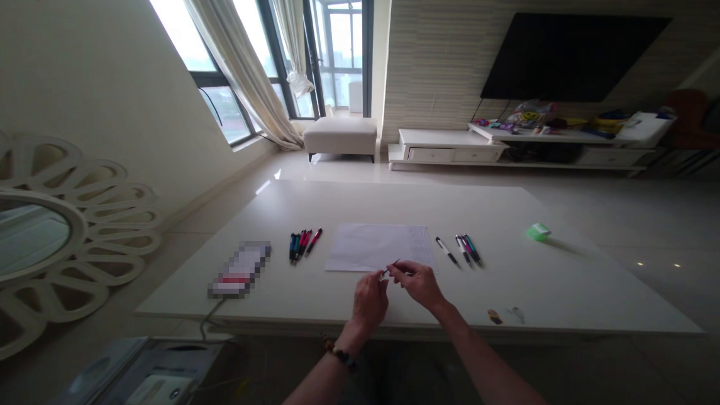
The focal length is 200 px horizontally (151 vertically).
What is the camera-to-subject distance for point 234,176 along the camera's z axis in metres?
1.771

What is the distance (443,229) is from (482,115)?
1.932 meters

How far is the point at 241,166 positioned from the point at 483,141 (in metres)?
2.136

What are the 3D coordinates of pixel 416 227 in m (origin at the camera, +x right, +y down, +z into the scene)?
(0.192, 0.111, 0.676)

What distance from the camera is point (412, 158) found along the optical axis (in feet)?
5.650

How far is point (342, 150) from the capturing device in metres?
1.818

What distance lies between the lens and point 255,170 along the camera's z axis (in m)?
2.024

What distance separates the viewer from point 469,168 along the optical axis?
174.5cm

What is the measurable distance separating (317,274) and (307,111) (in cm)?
315.7

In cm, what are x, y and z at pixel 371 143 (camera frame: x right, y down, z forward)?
(11.1, -74.2, 183.2)

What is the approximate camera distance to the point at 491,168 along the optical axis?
180.0 centimetres

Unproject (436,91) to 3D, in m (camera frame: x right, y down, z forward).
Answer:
(0.699, -1.350, 1.682)

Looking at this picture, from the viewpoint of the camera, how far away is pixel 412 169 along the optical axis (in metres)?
1.850

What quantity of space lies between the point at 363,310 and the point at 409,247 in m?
0.255

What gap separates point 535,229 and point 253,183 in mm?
2214

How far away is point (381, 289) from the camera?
1.442 feet

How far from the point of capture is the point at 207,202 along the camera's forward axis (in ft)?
5.401
